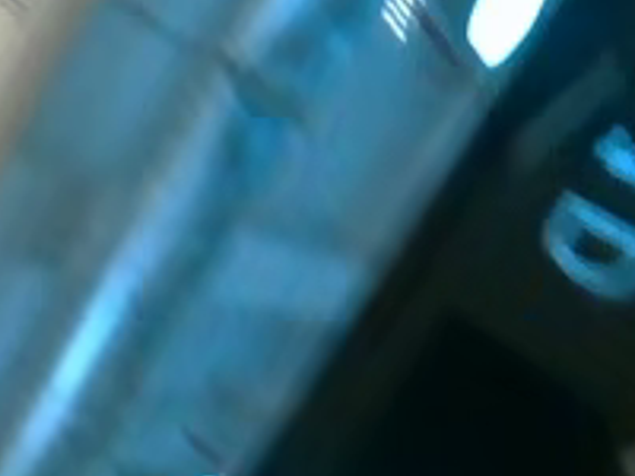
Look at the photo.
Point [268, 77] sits 1.186 m from the camera.
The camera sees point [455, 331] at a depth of 1.053 m.
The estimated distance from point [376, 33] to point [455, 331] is 0.330 m.
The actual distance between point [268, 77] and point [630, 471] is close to 0.556 m.
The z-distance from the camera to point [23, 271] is 1.217 m.
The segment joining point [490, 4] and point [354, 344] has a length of 0.369 m.
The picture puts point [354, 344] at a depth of 1.102 m.
